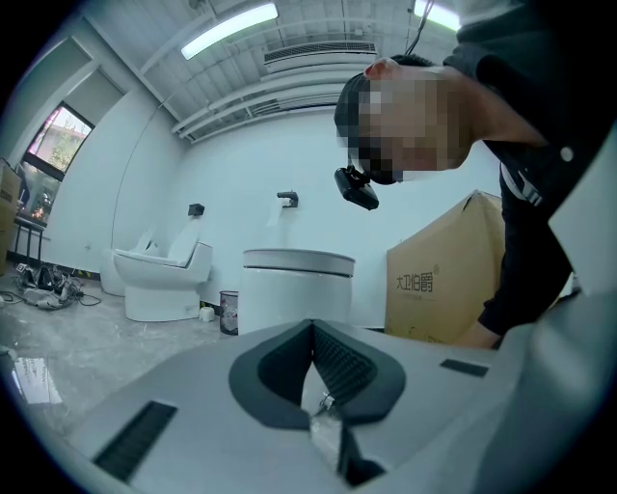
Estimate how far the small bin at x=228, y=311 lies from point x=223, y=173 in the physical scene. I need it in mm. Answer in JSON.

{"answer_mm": 1565}

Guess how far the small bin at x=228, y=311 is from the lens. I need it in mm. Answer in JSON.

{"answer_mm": 826}

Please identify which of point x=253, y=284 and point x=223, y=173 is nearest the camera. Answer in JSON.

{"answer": "point x=253, y=284"}

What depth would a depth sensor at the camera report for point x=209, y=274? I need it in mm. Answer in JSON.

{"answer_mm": 1228}

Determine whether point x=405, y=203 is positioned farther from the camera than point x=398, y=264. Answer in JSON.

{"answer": true}

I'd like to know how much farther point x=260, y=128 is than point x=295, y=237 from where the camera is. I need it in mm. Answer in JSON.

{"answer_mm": 424}

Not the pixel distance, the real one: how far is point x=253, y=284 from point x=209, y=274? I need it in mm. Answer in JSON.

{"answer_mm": 1263}

